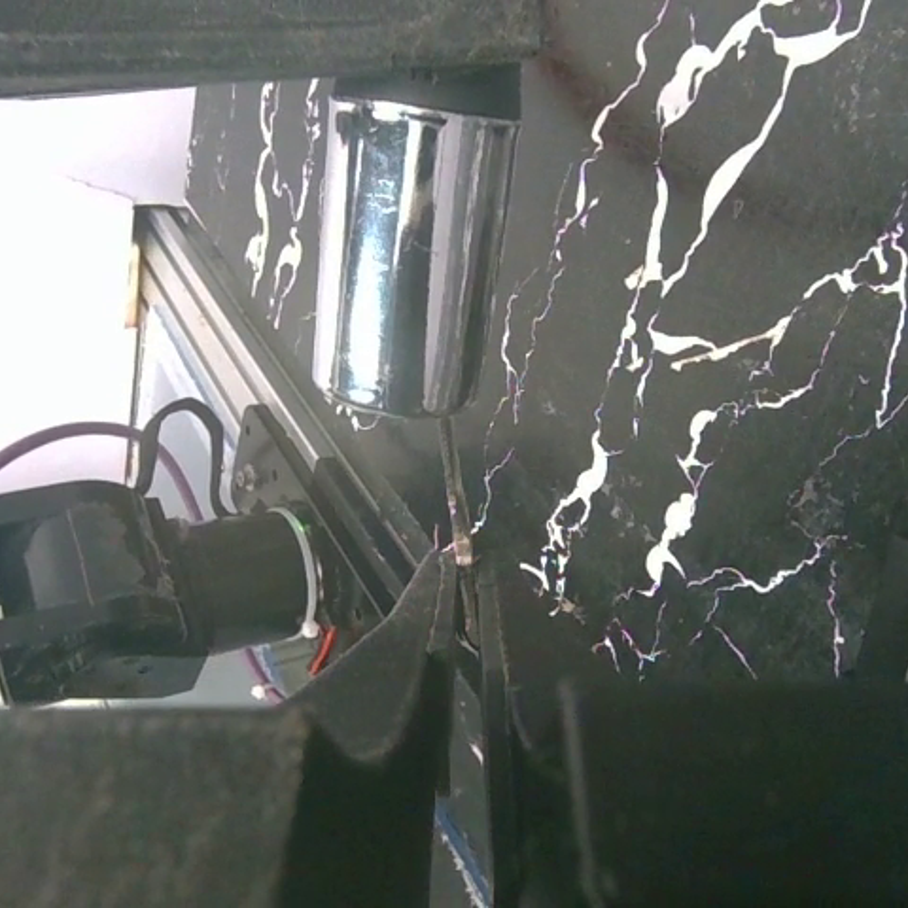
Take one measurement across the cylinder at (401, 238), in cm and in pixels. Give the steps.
True size ≈ 2.2 cm
Opposite edges: (324, 234), (500, 244)
Size in pixels = √((500 - 324)² + (244 - 234)²) = 176 px
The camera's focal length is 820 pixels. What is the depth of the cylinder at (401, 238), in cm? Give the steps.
Depth = focal length · true size / size in pixels = 820 · 2.2 / 176 = 10.3 cm
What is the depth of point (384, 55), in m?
0.088
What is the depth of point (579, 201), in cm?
24.0
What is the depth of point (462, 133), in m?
0.096
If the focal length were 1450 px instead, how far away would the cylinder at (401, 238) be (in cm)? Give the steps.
Depth = focal length · true size / size in pixels = 1450 · 2.2 / 176 = 18.1 cm
